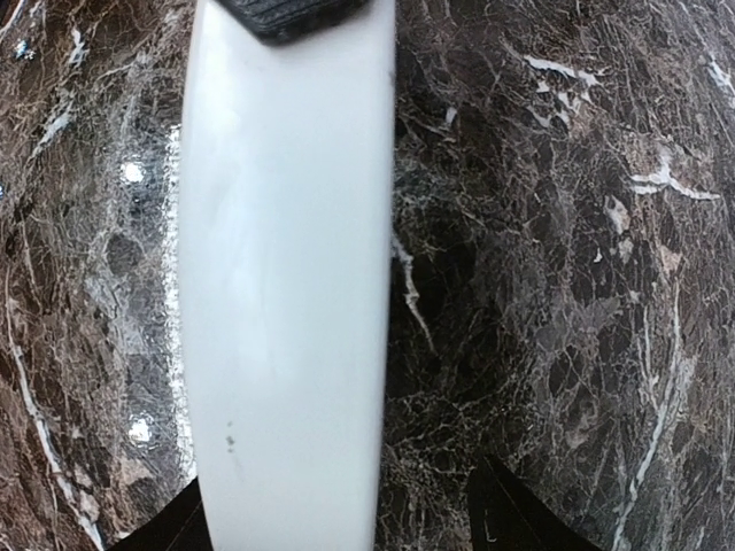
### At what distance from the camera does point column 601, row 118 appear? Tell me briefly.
Around 144 millimetres.

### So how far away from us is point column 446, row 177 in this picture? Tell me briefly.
Close to 139 millimetres.

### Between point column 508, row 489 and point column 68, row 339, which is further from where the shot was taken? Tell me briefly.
point column 68, row 339

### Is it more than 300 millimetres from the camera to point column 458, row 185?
nope

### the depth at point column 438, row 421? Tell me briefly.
Around 130 millimetres.

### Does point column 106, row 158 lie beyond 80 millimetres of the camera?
yep

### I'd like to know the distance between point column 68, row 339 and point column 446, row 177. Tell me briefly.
roughly 162 millimetres

